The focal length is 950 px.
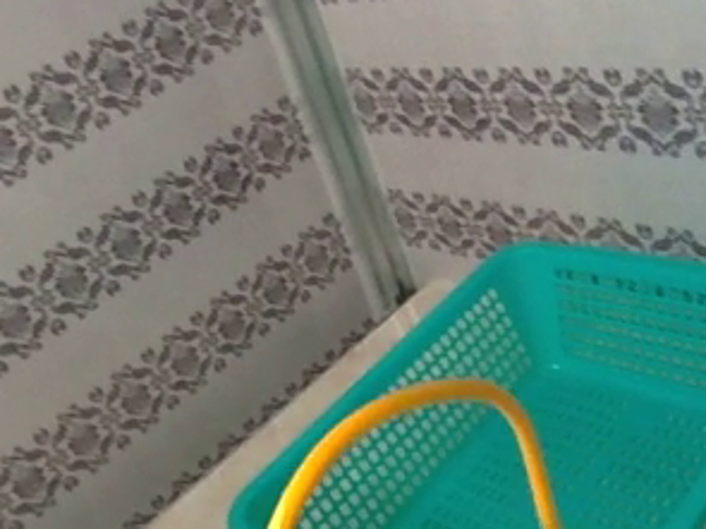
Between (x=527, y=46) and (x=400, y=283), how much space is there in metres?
0.345

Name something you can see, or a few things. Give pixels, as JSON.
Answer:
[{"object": "yellow cable", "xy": [427, 398]}]

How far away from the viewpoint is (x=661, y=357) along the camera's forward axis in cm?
73.1

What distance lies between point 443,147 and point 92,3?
333 mm

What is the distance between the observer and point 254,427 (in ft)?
3.115

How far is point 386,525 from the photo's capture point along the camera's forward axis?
0.701 m

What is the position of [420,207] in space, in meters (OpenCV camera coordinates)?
(0.064, -0.057, 0.940)

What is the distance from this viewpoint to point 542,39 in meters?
0.724

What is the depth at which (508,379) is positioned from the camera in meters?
0.785

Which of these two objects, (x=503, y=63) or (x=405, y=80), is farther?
(x=405, y=80)

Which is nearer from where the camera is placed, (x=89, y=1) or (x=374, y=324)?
(x=89, y=1)

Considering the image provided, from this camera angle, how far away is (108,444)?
836 millimetres

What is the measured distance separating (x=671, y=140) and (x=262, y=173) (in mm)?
373

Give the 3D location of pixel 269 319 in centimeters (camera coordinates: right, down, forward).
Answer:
(-8.5, 5.5, 93.7)

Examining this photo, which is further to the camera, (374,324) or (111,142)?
(374,324)

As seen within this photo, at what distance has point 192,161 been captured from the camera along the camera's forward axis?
0.845 metres

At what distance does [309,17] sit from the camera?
871 millimetres

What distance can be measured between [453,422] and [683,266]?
0.203m
